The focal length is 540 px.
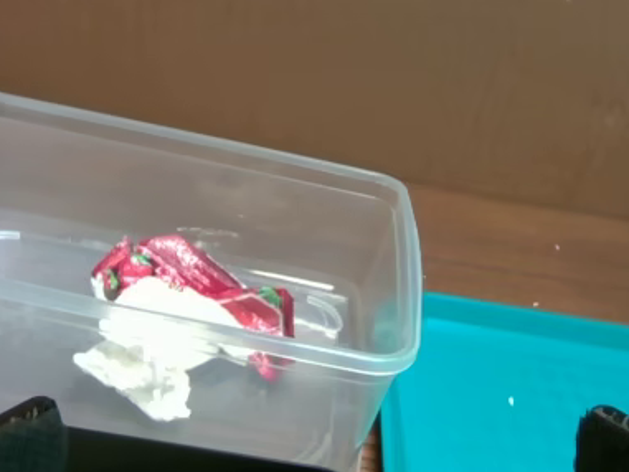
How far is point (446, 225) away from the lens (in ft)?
1.787

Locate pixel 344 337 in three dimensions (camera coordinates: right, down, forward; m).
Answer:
(0.020, 0.068, 0.362)

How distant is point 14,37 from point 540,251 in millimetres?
587

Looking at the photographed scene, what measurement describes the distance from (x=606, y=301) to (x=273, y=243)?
12.15 inches

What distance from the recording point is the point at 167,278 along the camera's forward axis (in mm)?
328

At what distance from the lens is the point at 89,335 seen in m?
0.215

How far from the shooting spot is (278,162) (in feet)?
1.152

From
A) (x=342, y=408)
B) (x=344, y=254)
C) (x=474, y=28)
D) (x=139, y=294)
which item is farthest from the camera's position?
(x=474, y=28)

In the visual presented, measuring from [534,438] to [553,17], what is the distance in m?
0.415

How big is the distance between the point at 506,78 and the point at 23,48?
1.676 ft

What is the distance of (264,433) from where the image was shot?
238mm

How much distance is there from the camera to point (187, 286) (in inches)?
12.76

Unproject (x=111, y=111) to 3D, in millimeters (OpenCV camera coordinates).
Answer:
(-225, -138, 598)

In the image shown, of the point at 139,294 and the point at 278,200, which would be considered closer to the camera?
the point at 139,294

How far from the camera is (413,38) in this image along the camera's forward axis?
544 millimetres

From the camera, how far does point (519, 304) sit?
44.5 cm

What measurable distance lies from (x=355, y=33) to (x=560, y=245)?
304 mm

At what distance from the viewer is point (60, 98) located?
1.950 ft

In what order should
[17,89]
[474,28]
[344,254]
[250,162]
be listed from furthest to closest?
[17,89] > [474,28] > [344,254] > [250,162]

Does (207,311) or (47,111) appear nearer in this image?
(207,311)

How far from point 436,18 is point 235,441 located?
45.3 centimetres

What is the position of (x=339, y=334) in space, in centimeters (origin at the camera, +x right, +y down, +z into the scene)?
(1.7, 6.7, 36.5)
